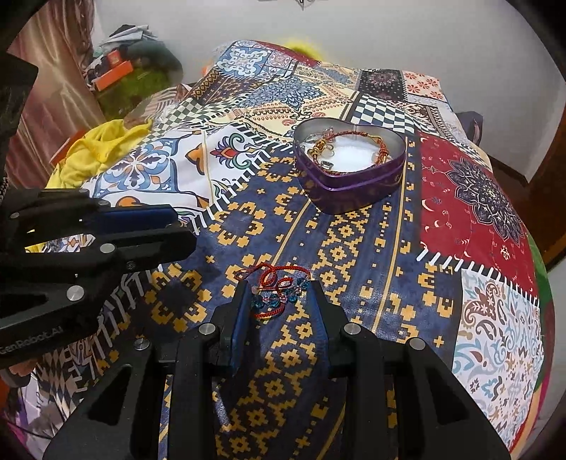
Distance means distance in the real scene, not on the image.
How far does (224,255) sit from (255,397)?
93 millimetres

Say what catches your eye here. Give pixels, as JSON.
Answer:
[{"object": "patchwork cloth", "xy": [471, 212]}]

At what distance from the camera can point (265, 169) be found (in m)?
0.202

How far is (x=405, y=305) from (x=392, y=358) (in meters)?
0.053

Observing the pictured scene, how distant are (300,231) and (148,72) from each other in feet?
5.763

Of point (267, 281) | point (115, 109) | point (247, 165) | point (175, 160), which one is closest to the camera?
point (267, 281)

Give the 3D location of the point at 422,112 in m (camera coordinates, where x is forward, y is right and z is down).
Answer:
(0.385, 0.360, -0.298)

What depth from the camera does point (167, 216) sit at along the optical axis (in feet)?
0.399

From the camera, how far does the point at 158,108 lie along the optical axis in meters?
0.803

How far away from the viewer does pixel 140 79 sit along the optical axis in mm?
1027

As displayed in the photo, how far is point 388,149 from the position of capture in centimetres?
16.0

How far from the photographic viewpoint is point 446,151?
0.185 meters

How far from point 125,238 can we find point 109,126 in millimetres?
666

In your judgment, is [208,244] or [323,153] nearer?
[208,244]

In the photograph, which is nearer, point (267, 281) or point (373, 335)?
point (373, 335)

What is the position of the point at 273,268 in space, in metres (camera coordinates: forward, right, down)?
(0.136, -0.002, 0.022)

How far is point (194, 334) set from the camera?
72 millimetres

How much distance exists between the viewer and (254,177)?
196 mm
